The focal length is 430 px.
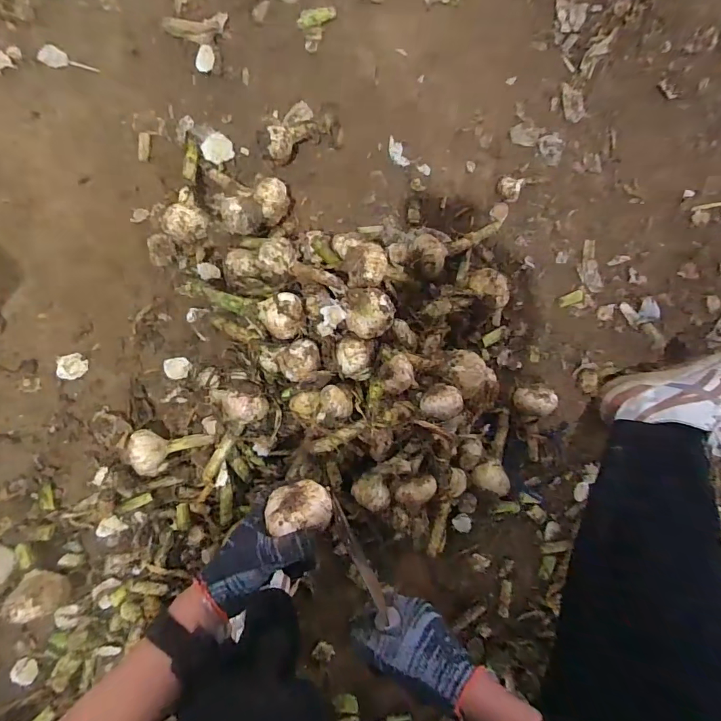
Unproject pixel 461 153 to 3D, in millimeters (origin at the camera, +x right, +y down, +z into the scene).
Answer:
(151, -312, 640)

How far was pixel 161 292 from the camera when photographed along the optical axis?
23.04 inches

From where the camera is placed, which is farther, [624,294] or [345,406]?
[624,294]

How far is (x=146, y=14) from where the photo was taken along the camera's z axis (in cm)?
56.8

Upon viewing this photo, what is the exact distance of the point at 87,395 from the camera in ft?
1.86

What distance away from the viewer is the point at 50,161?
0.56 metres

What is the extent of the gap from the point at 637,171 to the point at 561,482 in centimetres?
51.2

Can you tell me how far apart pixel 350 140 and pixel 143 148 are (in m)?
0.28

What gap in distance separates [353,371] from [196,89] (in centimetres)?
44.5

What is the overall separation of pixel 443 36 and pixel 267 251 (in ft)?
1.39

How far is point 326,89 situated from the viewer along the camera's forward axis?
0.61 m

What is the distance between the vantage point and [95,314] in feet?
1.87

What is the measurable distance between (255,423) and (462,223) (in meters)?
0.42

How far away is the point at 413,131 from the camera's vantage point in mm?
629

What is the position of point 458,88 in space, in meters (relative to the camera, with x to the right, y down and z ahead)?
(0.146, -0.405, 0.633)

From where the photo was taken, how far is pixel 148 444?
0.54 m

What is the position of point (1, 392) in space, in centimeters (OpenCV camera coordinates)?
(-46.3, 4.2, 54.9)

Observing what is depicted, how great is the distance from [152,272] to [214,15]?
35.3 cm

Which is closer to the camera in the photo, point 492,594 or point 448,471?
point 448,471

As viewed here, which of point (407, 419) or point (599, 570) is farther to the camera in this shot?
point (599, 570)

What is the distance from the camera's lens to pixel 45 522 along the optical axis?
556 millimetres

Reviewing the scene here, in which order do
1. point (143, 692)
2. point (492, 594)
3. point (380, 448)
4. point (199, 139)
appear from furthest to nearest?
1. point (492, 594)
2. point (199, 139)
3. point (380, 448)
4. point (143, 692)

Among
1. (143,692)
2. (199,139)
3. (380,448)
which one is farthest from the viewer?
(199,139)
